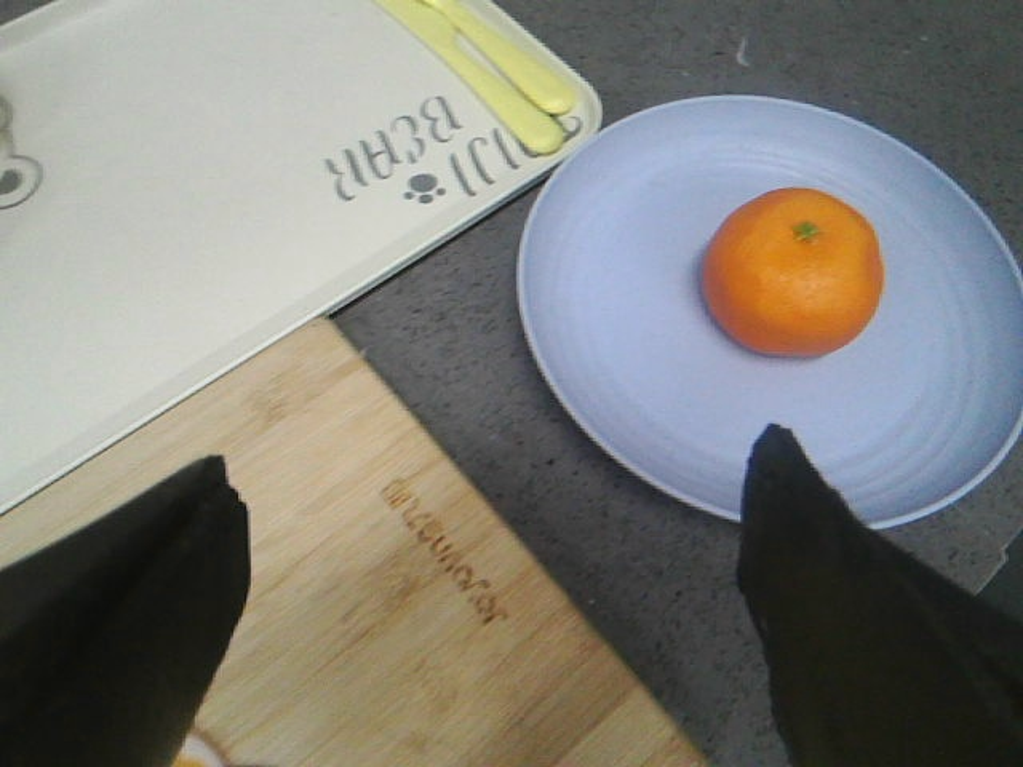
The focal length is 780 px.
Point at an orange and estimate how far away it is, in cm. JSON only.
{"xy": [793, 270], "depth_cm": 31.6}
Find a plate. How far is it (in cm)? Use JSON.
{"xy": [907, 414], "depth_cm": 34.1}
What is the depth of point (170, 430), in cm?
32.8
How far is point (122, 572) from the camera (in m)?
0.076
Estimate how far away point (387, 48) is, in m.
0.458
